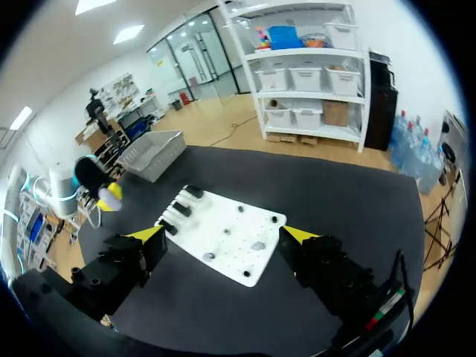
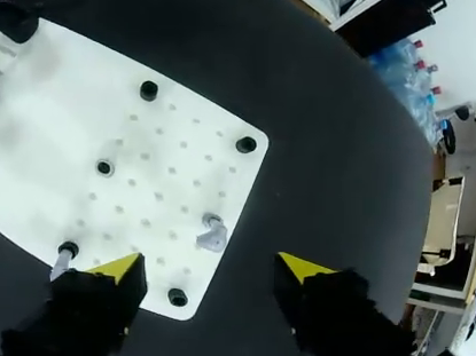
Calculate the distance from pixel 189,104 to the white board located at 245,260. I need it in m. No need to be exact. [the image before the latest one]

4.5 metres

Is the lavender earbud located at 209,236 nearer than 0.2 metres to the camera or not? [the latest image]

Yes

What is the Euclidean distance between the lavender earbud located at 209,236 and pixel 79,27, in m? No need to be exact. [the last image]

0.2 metres

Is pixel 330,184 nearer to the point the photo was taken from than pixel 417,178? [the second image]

Yes

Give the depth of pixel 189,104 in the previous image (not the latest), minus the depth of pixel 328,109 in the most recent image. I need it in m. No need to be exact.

3.8 metres

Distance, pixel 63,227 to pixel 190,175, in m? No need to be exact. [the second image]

0.1 metres

